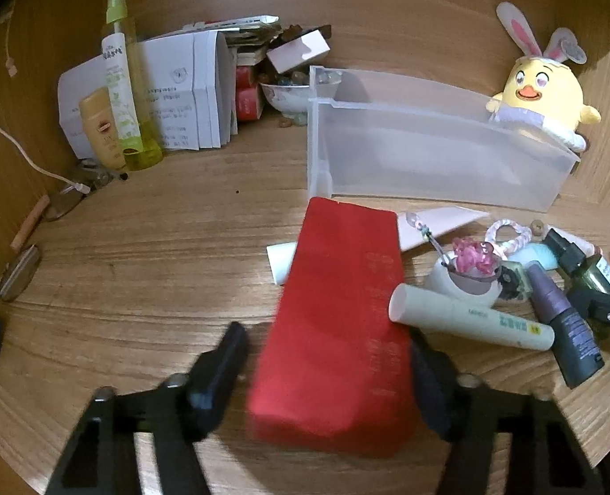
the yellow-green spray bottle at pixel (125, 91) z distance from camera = 7.7in
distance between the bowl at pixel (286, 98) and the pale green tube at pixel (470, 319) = 12.0in
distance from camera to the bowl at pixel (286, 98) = 11.6in
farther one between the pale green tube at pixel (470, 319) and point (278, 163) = point (278, 163)
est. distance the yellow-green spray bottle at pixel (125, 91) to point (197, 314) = 9.3in
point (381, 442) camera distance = 2.9in
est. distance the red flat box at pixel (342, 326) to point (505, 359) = 3.8in
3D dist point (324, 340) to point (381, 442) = 1.8in
